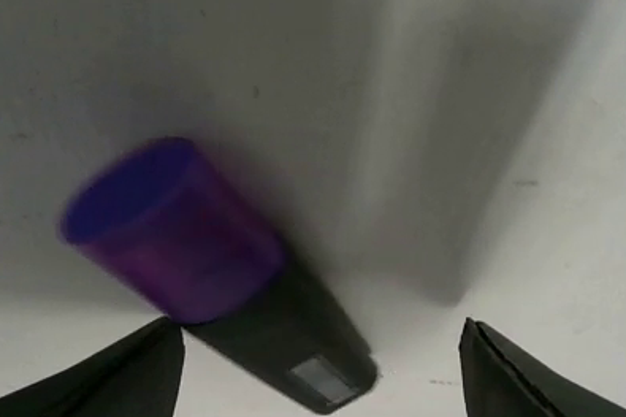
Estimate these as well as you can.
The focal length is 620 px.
> What gripper opening do I need for the purple highlighter at [160, 219]? No need to be exact. Reply in plain English.
Measured across, the purple highlighter at [160, 219] comes to 3 centimeters.
